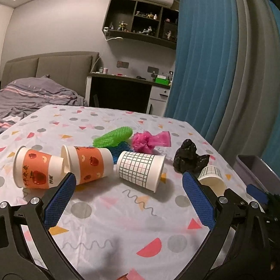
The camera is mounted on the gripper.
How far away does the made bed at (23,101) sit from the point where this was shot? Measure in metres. approximately 0.842 meters
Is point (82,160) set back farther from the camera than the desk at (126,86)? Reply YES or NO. NO
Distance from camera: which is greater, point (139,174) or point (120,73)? point (120,73)
